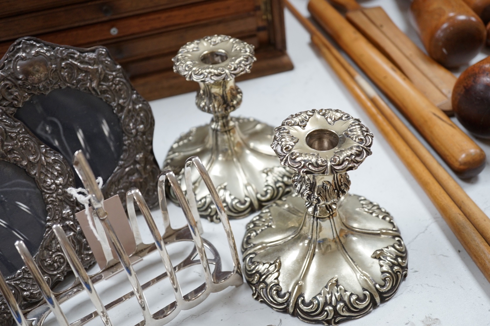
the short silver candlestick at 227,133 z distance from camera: 620 millimetres.
